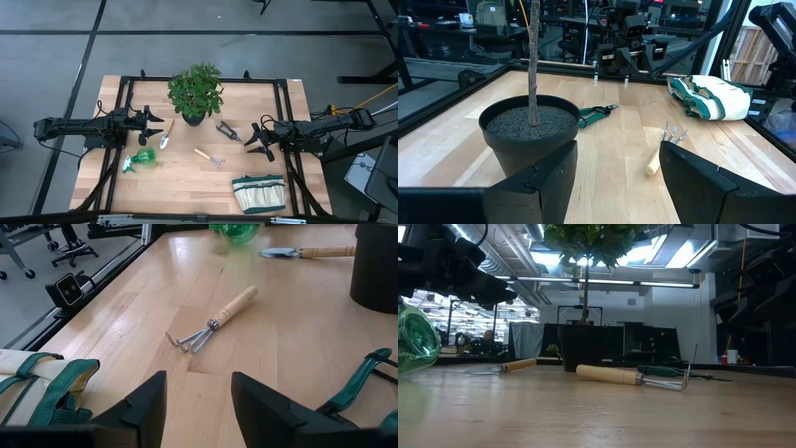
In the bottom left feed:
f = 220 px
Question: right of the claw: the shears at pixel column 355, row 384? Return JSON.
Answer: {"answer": true}

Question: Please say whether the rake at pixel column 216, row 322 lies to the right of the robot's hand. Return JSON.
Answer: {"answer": true}

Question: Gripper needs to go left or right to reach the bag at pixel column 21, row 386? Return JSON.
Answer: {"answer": "left"}

